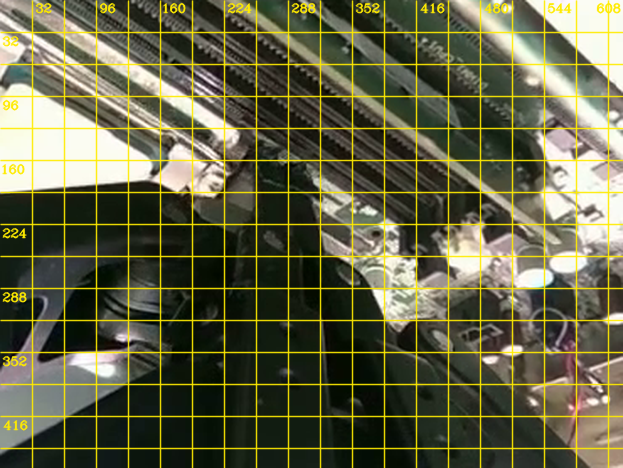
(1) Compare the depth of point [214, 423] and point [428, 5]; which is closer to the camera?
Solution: point [214, 423]
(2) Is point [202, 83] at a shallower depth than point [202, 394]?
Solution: nope
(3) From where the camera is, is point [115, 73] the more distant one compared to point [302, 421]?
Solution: yep
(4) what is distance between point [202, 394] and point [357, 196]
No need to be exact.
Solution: 9 cm
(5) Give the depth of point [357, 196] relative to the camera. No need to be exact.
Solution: 17 cm
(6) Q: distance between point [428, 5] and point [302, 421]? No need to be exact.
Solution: 9 cm
